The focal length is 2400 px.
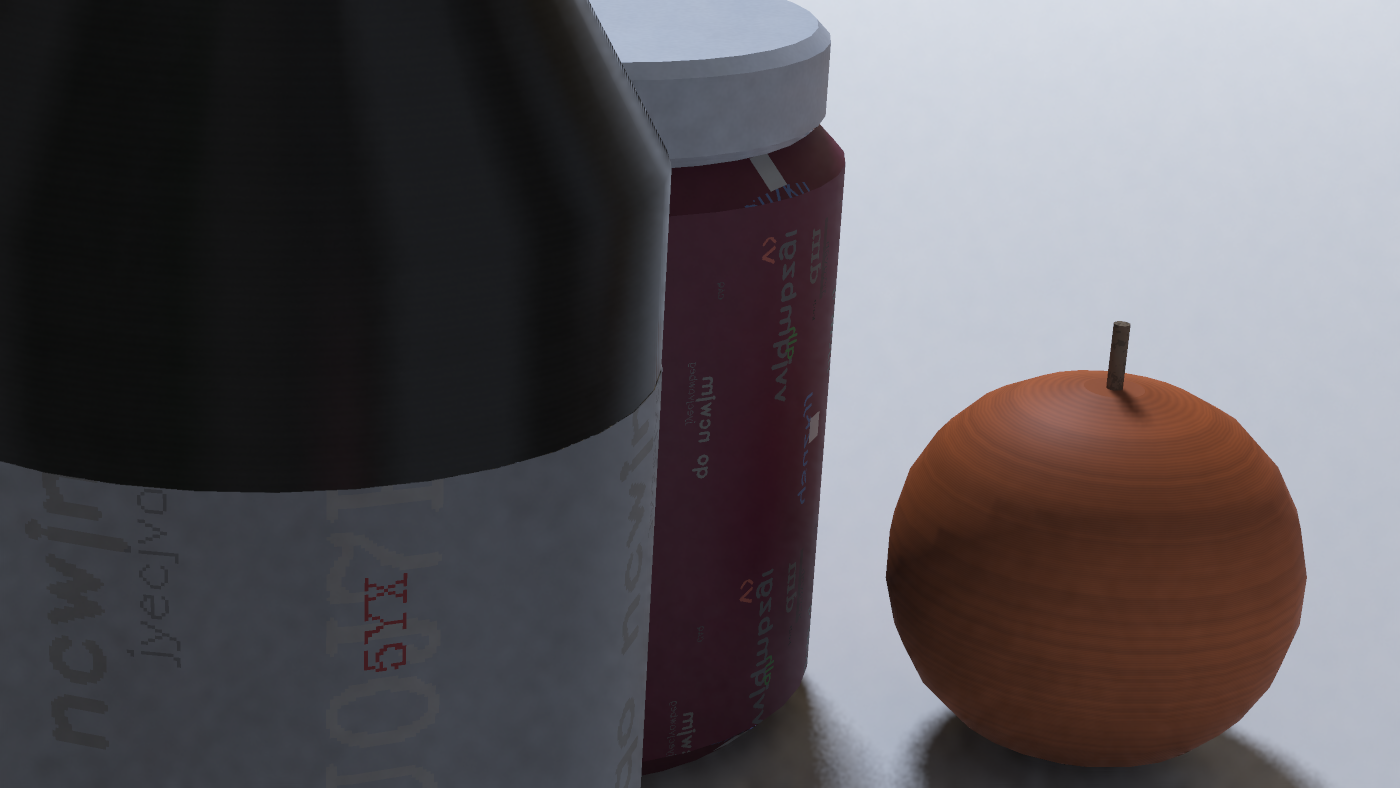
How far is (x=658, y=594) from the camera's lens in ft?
1.126

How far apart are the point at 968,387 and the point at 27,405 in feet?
1.238

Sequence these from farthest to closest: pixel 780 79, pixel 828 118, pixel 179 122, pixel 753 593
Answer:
pixel 828 118, pixel 753 593, pixel 780 79, pixel 179 122

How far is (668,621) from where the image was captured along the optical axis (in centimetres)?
34.6

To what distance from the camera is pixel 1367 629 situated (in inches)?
16.73

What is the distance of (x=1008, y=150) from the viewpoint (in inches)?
29.75

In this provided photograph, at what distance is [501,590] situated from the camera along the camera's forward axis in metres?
0.187

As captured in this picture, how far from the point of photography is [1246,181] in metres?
0.734

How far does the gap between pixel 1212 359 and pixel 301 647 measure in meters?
0.415

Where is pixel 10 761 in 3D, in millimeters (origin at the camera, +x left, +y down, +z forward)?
(54, 29, 187)

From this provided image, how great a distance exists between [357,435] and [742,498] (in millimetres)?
174

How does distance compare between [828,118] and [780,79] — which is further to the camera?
[828,118]

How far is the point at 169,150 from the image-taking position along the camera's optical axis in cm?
17.1

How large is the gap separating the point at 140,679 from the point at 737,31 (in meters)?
0.186

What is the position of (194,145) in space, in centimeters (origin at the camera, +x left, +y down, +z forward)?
(3.6, -1.8, 17.1)

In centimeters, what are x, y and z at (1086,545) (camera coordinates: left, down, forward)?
(-5.5, 2.1, 33.9)

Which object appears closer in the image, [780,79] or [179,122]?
[179,122]

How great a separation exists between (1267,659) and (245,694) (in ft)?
0.679

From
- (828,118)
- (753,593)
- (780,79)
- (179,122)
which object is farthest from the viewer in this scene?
(828,118)

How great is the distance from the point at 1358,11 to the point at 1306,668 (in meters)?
0.687

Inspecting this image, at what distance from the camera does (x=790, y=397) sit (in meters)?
0.350

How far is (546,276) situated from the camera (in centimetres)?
18.1
